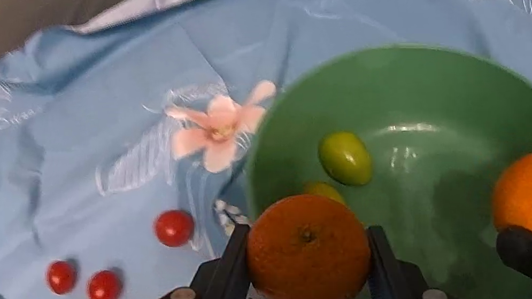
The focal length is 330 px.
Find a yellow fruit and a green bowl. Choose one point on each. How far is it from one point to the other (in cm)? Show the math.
Yellow fruit: at (345, 158), depth ≈ 23.1 cm
Green bowl: at (440, 119), depth ≈ 25.2 cm
Difference across the image ≈ 8.6 cm
Depth difference = 25.2 - 23.1 = 2.1 cm
Total distance = √(difference across the image² + depth difference²) = √(8.6² + 2.1²) = 8.9 cm
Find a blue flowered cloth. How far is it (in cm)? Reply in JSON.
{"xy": [45, 153], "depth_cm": 29.6}
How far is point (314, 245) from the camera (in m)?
0.09
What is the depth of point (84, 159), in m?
0.28
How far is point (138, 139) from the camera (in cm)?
25.7
